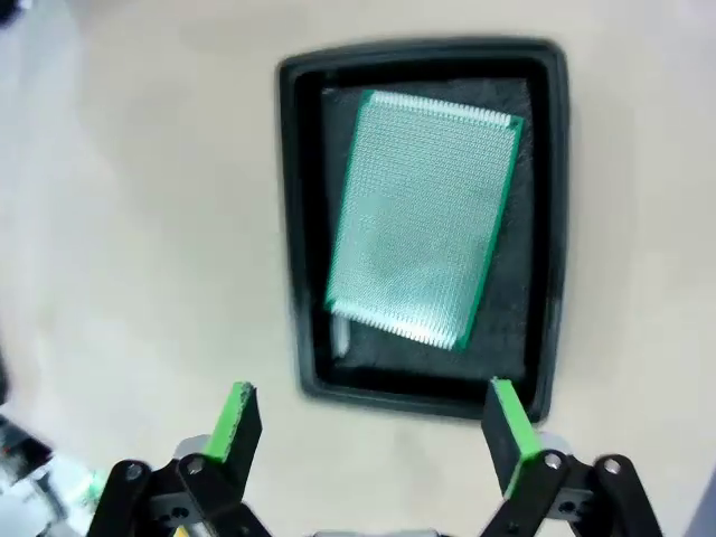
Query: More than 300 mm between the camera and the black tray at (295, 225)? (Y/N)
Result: N
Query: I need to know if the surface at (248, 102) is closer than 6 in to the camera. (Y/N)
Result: N
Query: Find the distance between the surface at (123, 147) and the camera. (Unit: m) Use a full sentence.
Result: The z-distance from the camera to the surface at (123, 147) is 0.267 m.
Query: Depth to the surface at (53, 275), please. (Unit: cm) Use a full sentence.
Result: The estimated depth of the surface at (53, 275) from the camera is 33.9 cm.
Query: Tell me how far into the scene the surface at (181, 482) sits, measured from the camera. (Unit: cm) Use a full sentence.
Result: The estimated depth of the surface at (181, 482) from the camera is 8.6 cm.
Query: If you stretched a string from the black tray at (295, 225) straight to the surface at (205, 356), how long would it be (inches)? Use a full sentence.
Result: Going straight from the black tray at (295, 225) to the surface at (205, 356) covers 5.6 in.
